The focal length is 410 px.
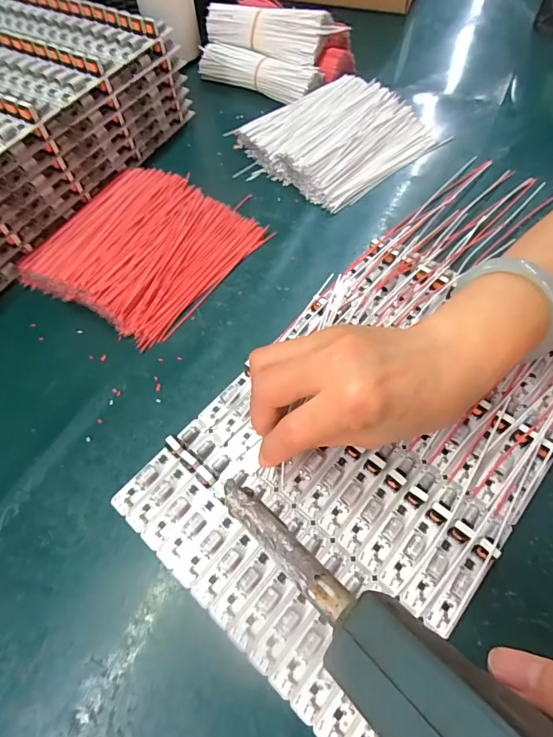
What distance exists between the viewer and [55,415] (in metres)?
0.29

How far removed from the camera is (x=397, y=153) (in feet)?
1.32

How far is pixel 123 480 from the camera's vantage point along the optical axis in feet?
0.87

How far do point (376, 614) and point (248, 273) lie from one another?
0.28 m

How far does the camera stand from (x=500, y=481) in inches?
10.00

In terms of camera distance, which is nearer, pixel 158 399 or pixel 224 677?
pixel 224 677

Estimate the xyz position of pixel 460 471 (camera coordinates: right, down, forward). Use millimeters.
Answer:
(116, 65, 259)

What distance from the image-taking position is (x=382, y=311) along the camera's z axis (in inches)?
12.57

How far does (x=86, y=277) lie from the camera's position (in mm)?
318

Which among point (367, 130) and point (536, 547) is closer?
point (536, 547)

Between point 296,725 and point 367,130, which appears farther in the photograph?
point 367,130

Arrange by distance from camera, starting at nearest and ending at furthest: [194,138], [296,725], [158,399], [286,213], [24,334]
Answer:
[296,725], [158,399], [24,334], [286,213], [194,138]

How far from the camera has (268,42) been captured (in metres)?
0.45

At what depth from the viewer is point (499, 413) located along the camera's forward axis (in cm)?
26.2

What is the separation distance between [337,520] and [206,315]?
18.2cm

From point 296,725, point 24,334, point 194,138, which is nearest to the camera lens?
point 296,725

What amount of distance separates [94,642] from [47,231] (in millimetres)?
321

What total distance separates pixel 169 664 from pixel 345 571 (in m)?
0.11

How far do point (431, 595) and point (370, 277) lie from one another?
22.4 cm

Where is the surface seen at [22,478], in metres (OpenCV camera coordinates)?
(-0.166, 0.072, 0.269)

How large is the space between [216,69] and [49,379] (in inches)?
15.58

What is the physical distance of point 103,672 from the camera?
0.717 feet

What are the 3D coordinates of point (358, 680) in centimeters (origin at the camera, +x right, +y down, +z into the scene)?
(2.3, 8.7, 11.5)
